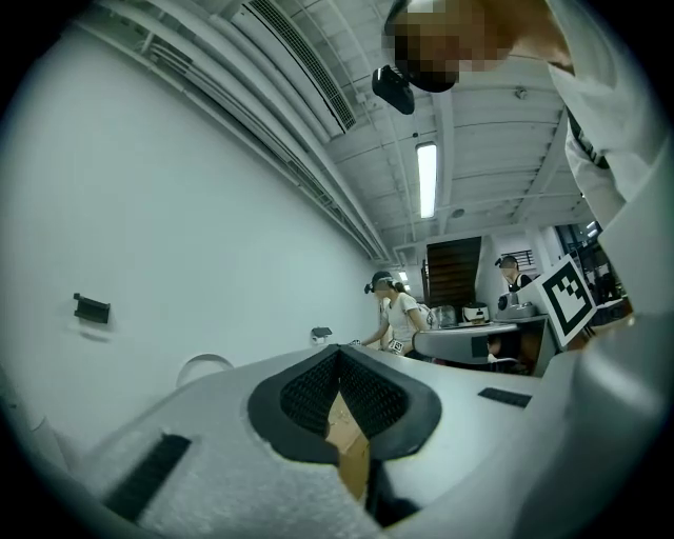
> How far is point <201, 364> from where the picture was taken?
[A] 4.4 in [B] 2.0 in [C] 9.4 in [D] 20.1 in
[D]
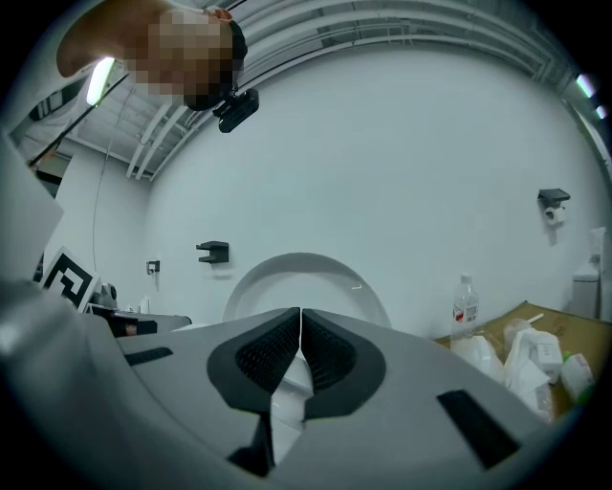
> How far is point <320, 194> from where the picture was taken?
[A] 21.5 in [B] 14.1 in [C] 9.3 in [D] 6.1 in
[A]
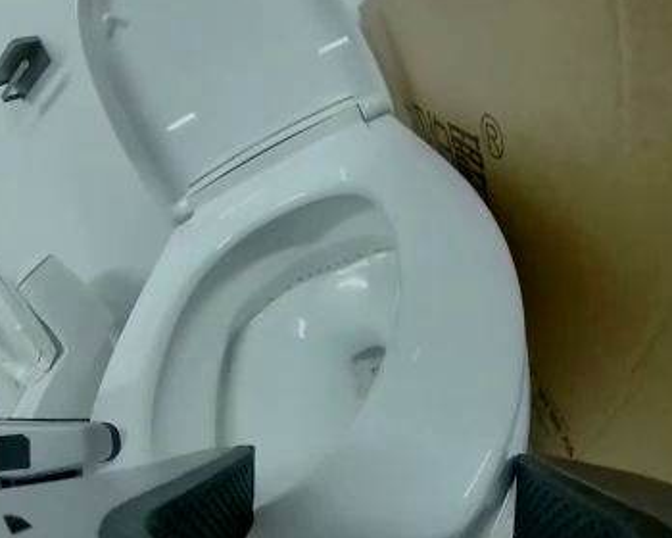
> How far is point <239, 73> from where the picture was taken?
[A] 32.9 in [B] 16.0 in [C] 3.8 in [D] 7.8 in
[B]
